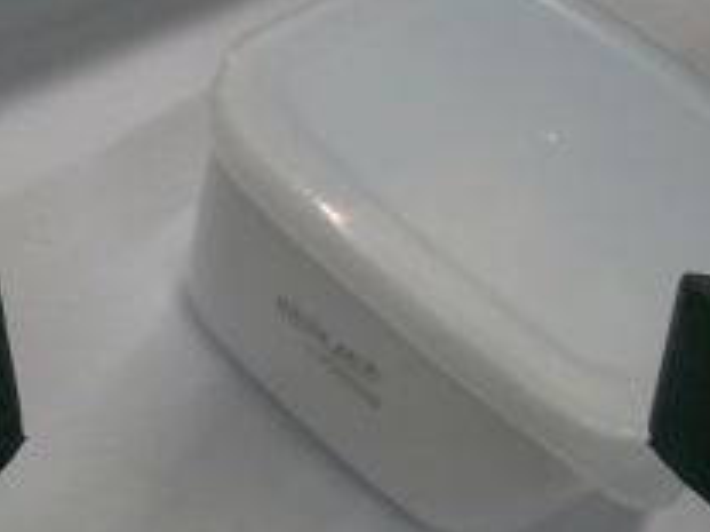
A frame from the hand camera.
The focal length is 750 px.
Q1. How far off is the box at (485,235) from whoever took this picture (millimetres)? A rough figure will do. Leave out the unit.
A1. 139

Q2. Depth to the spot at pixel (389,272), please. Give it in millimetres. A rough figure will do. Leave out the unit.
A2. 127

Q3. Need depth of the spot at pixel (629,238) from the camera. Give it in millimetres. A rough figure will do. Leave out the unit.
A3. 153

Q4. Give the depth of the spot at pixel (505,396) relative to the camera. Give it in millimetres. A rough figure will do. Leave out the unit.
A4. 124

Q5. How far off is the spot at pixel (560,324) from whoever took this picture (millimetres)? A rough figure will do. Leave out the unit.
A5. 132

